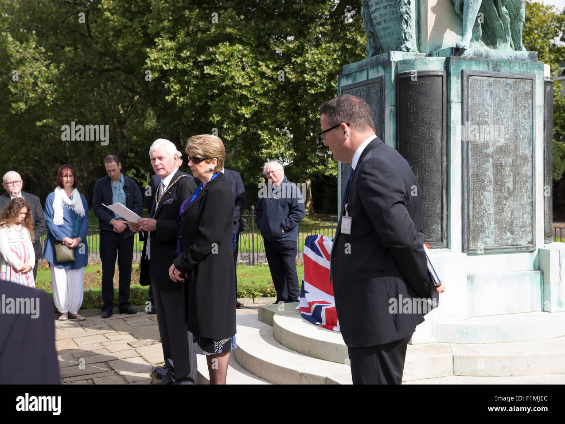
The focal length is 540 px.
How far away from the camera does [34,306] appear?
108 centimetres

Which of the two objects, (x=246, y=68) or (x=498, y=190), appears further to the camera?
(x=246, y=68)

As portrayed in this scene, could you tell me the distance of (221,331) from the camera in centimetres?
399

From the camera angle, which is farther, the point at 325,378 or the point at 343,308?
the point at 325,378

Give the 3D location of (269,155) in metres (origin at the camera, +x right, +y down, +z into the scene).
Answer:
(-0.46, -2.06, 19.44)

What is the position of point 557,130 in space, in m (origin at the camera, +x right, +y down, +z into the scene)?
(15.11, -4.47, 29.64)

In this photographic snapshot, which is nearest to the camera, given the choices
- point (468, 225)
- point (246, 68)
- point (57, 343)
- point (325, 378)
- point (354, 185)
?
point (354, 185)

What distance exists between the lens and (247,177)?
21545 mm

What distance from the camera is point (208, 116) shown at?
20.0 meters

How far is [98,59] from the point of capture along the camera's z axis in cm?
2525

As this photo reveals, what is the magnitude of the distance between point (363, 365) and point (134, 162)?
36411 millimetres

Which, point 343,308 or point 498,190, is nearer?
point 343,308

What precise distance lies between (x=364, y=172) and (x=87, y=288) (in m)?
9.35

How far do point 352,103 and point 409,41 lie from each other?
3037mm

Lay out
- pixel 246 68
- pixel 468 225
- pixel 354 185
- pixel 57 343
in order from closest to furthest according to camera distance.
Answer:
pixel 354 185 < pixel 468 225 < pixel 57 343 < pixel 246 68

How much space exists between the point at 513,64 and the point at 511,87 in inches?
10.2

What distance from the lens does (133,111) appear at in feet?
98.6

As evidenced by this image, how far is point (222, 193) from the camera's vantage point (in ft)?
13.4

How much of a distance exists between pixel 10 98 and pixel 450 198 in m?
23.7

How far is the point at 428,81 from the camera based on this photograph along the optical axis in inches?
207

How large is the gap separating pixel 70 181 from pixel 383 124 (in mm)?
4914

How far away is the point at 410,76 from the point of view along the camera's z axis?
5.29m

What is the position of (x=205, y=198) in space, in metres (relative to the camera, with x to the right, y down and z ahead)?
(-0.59, -0.11, 4.11)
